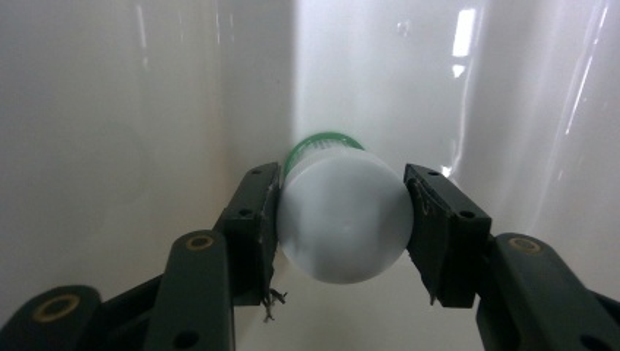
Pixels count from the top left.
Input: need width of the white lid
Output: 4 cm
